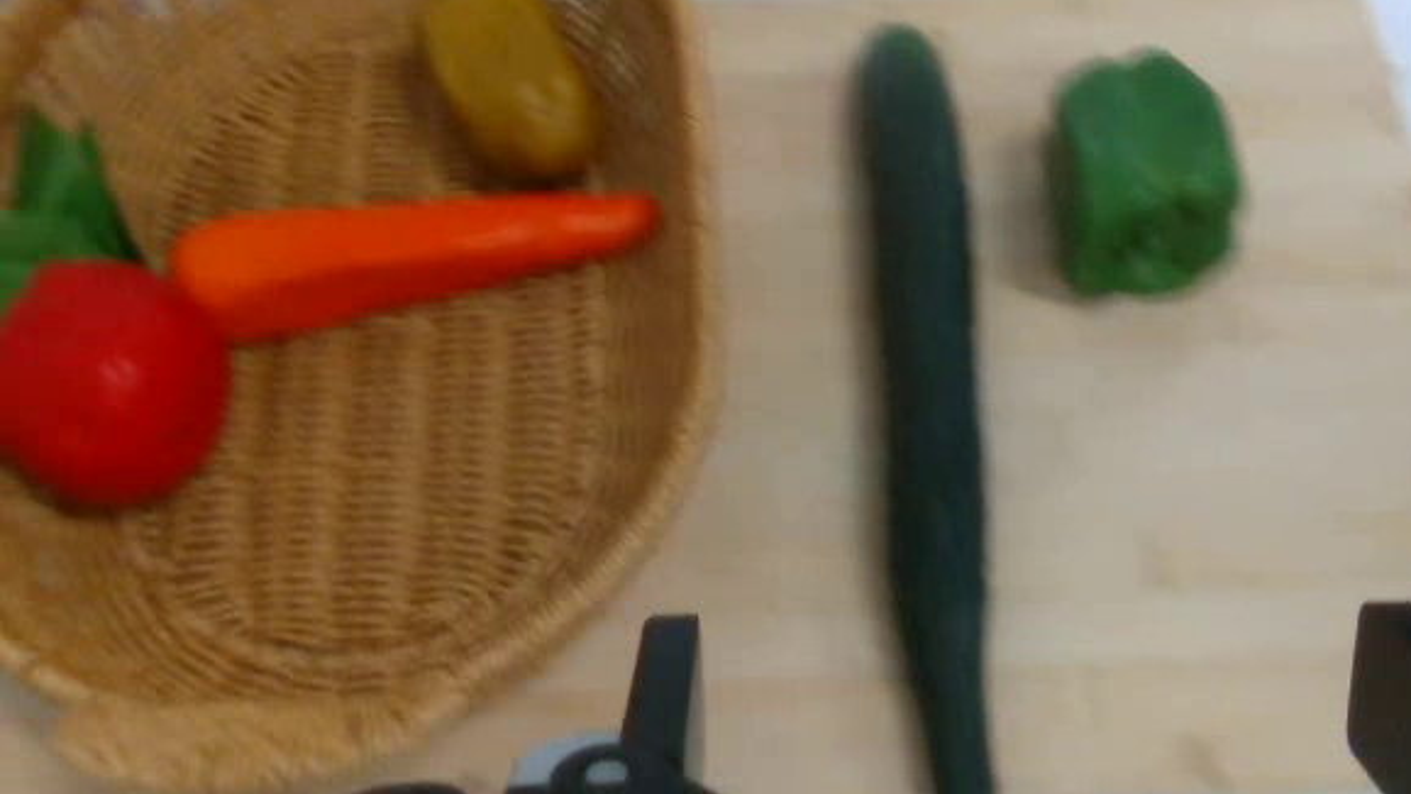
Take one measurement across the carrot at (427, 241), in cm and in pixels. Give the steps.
True size: about 16.9 cm
Endpoints: (184, 290), (649, 197)
Size in pixels = sqrt((649 - 184)^2 + (290 - 197)^2) = 474 px
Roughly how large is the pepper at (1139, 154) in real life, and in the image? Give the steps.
True size: about 8.9 cm
Endpoints: (1124, 61), (1163, 292)
Size in pixels = sqrt((1163 - 1124)^2 + (292 - 61)^2) = 234 px
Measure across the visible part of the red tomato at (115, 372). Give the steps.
True size: about 8.2 cm
Endpoints: (115, 262), (115, 504)
Size in pixels = 504 - 262 = 242 px
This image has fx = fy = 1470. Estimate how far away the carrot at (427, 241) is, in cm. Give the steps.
Distance = focal length * true size / size in pixels = 1470 * 16.9 / 474 = 52.4 cm
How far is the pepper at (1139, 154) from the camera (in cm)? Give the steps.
Distance = focal length * true size / size in pixels = 1470 * 8.9 / 234 = 55.9 cm
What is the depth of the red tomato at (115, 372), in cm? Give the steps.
Distance = focal length * true size / size in pixels = 1470 * 8.2 / 242 = 49.8 cm
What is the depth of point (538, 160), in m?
0.567
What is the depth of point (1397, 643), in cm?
17.1
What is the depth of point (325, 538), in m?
0.522
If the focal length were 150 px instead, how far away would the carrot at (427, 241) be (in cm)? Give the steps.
Distance = focal length * true size / size in pixels = 150 * 16.9 / 474 = 5.3 cm
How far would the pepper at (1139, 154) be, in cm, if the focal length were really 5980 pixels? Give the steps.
Distance = focal length * true size / size in pixels = 5980 * 8.9 / 234 = 227.4 cm
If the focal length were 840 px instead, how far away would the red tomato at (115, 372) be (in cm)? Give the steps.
Distance = focal length * true size / size in pixels = 840 * 8.2 / 242 = 28.5 cm
